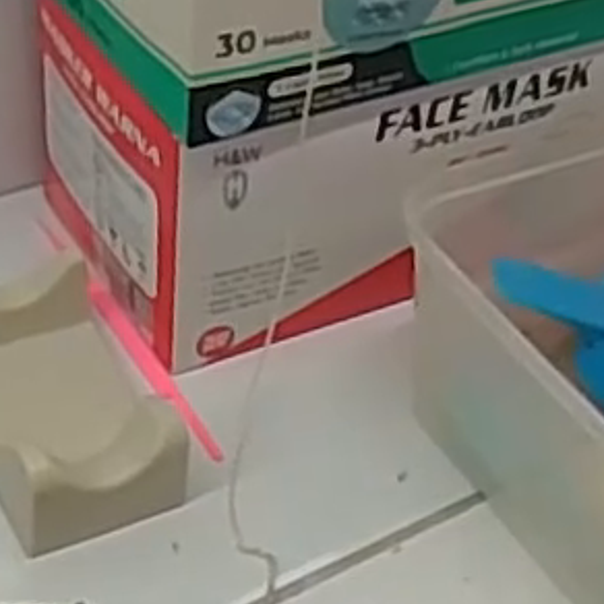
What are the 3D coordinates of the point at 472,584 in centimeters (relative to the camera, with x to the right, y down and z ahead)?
(4.6, 7.6, 34.8)

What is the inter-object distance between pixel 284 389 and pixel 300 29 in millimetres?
114

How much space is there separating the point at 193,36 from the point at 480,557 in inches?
6.21

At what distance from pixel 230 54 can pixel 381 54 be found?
1.88 inches

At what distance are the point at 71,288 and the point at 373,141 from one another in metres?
0.100

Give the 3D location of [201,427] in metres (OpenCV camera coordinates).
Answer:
(-0.030, 0.037, 0.382)

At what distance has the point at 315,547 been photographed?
35.3 centimetres

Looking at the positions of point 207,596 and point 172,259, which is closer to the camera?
point 207,596

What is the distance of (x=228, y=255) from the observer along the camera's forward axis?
375mm

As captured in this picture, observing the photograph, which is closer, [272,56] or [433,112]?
[272,56]

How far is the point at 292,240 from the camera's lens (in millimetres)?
385

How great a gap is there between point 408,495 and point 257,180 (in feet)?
0.324

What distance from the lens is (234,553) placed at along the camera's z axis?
349 mm

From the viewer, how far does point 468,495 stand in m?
0.371

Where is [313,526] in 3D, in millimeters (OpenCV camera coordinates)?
(3, 63, 359)

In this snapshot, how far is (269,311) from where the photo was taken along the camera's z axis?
39.7 cm

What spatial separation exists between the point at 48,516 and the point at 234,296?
93 millimetres

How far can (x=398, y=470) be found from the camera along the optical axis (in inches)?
14.84

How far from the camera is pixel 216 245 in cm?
37.1

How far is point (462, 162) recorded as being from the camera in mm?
400

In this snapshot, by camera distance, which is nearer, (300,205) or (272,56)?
(272,56)
